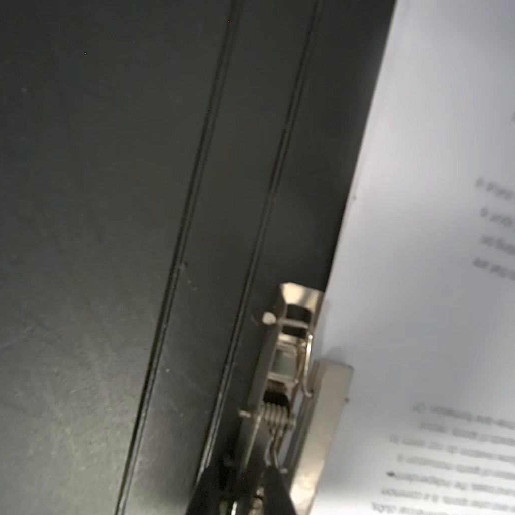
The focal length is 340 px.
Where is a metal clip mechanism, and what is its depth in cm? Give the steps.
Position in the image: (292, 409)
Endpoints: (238, 438), (325, 460)
Apparent span = sqrt((325 - 238)^2 + (460 - 438)^2) = 90 px
Actual span: about 2.6 cm
Depth = focal length * actual span / apparent span = 340 * 2.6 / 90 = 9.8 cm
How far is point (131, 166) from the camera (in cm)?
8.7
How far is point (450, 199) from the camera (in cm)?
9.5
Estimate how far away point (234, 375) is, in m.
0.104
